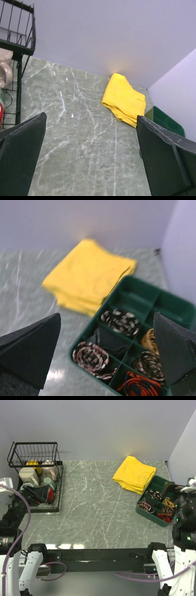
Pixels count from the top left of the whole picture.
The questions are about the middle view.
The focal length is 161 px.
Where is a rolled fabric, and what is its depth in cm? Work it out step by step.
Pixel: (120, 321)
Edge pixels: (103, 312), (138, 330)
Span in the image = sqrt((138 - 103)^2 + (330 - 312)^2) = 39 px
True span: about 10.8 cm
Distance from the camera = focal length * true span / span in the image = 161 * 10.8 / 39 = 44.6 cm
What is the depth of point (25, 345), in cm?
9.0
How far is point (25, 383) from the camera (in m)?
0.090
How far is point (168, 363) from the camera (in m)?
0.107
